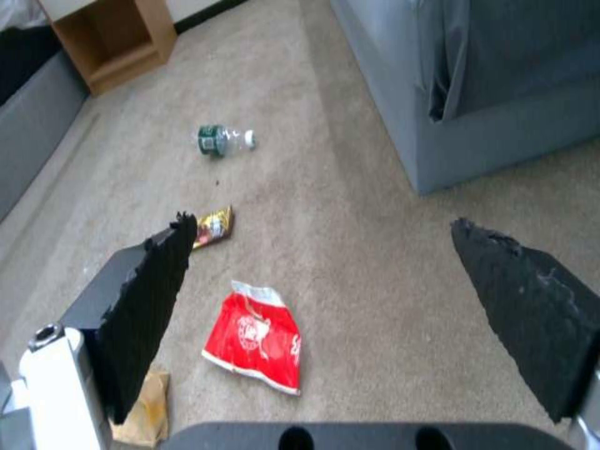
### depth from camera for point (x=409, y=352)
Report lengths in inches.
16.0 inches

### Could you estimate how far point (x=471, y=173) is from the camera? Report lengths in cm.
51.6 centimeters

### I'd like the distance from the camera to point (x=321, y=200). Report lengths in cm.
61.6 centimeters

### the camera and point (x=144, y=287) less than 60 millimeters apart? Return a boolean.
false

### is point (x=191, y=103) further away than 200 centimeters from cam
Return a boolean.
false

